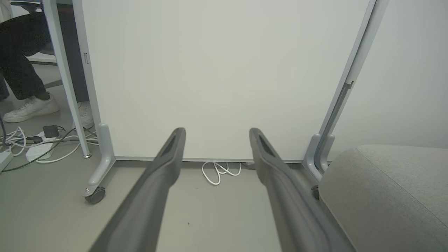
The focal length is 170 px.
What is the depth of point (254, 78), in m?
0.669
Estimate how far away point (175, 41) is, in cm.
58.2
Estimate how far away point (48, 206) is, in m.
0.589
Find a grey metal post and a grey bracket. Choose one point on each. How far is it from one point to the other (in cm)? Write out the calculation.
Grey metal post: at (322, 139), depth ≈ 85.1 cm
Grey bracket: at (107, 156), depth ≈ 72.9 cm
Difference in the image plane ≈ 100.2 cm
Depth difference = 85.1 − 72.9 = 12.2 cm
Distance = √(difference in the image plane² + depth difference²) = √(100.2² + 12.2²) = 100.9 cm
